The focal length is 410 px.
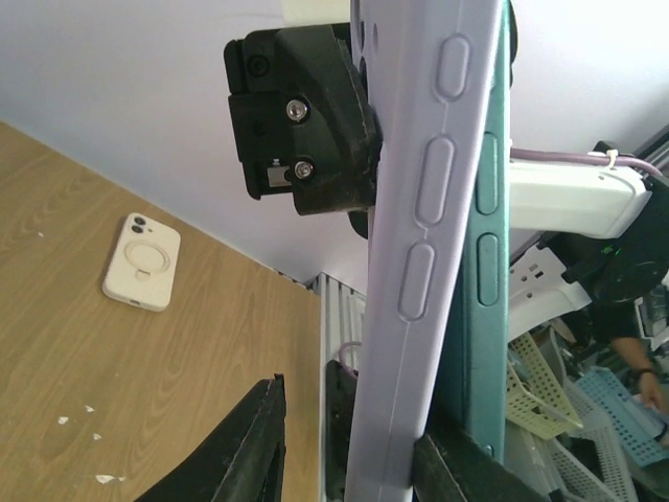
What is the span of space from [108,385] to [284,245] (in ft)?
1.32

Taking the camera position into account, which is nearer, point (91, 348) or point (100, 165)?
point (91, 348)

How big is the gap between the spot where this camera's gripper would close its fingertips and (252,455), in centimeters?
3.2

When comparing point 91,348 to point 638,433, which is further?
point 638,433

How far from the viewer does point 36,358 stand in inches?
14.58

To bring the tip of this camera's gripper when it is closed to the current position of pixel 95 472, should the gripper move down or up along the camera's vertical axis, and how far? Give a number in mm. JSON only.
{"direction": "down", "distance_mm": 147}

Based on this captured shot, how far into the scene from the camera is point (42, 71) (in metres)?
0.56

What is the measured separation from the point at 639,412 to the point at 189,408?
1321mm

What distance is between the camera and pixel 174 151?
63.5 centimetres

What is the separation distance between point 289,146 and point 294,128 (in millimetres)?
25

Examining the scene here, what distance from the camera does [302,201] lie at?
0.15 meters

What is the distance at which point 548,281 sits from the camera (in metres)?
0.40

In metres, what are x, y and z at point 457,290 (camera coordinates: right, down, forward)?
(0.020, 0.006, 0.065)

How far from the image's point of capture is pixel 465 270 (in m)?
0.06

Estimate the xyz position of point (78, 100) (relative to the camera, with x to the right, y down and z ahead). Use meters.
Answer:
(-0.368, -0.223, 0.587)

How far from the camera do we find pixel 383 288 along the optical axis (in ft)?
0.20

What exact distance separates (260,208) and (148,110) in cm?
22.4

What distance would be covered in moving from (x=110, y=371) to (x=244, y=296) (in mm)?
228

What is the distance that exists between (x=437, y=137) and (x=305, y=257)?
717 millimetres

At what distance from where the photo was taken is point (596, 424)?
44.33 inches

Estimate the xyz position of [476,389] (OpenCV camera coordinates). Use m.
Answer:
(0.024, 0.022, 0.067)

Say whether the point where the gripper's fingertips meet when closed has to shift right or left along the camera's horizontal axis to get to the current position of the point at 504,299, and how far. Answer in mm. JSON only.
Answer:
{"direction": "right", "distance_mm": 26}

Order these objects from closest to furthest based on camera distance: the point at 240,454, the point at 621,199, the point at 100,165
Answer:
the point at 240,454, the point at 621,199, the point at 100,165

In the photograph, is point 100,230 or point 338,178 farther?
point 100,230

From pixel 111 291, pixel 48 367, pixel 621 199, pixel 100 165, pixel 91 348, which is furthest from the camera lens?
pixel 100 165

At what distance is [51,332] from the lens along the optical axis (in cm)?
39.5

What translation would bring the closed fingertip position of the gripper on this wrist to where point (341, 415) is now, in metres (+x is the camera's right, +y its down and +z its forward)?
(0.010, 0.177, 0.444)
